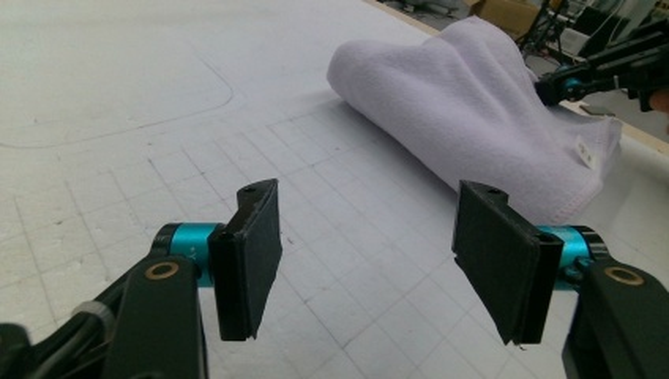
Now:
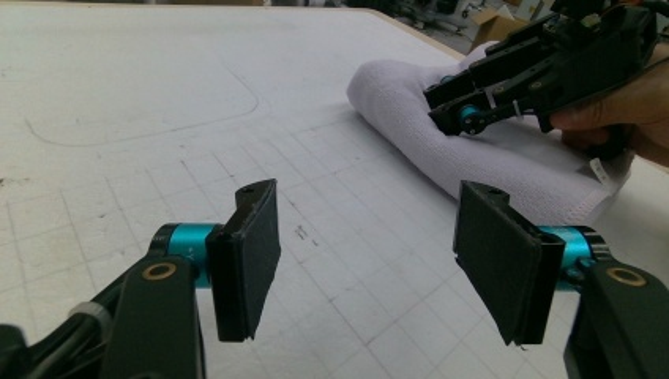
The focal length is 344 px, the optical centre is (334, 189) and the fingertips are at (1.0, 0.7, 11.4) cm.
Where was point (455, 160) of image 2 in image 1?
[444, 144]
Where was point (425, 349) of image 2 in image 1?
[405, 349]
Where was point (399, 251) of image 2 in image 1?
[380, 245]
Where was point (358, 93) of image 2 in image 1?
[338, 77]
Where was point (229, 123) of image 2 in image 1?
[201, 118]
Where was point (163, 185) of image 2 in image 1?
[127, 186]
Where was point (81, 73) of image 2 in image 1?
[41, 69]
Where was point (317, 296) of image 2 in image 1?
[291, 297]
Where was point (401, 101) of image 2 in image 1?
[384, 81]
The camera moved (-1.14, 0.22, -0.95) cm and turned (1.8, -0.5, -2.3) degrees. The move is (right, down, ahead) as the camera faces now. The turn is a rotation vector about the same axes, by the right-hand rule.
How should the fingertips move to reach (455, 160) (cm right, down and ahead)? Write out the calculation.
In image 1: (444, 144)
Lens distortion: small
Without the rotation = (444, 144) rotated by (-1.8, 0.5, 2.3) degrees = (448, 159)
Parallax in x = 448 - 455 = -7 px, too small to triangulate
Depth: about 21.8 cm
Right of the camera = (x - centre x) * depth / focal length = (455 - 334) * 21.8 / 344 = 7.7 cm
Down from the camera = (y - centre y) * depth / focal length = (160 - 189) * 21.8 / 344 = -1.8 cm
From the fingertips = (right, down, depth) - fingertips = (7.7, -1.8, 21.8) - (1.0, 0.7, 11.4) = (6.7, -2.5, 10.4) cm
Between the fingers? no
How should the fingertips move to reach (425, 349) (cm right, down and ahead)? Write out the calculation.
In image 1: (405, 349)
Lens distortion: small
Without the rotation = (405, 349) rotated by (-1.8, 0.5, 2.3) degrees = (402, 365)
Parallax in x = 402 - 425 = -23 px
Pixels from centre = 402 - 334 = 68 px
Depth = (focal length * move right - pixels from centre * move ahead) / parallax = (344 * (-1.14) - 68 * (-0.95)) / (-23) = (-392.16 - (-64.6)) / (-23) = -327.56 / (-23) = 14.2 cm
Right of the camera = (x - centre x) * depth / focal length = (425 - 334) * 14.2 / 344 = 3.8 cm
Down from the camera = (y - centre y) * depth / focal length = (349 - 189) * 14.2 / 344 = 6.6 cm
From the fingertips = (right, down, depth) - fingertips = (3.8, 6.6, 14.2) - (1.0, 0.7, 11.4) = (2.8, 5.9, 2.8) cm
Between the fingers? no
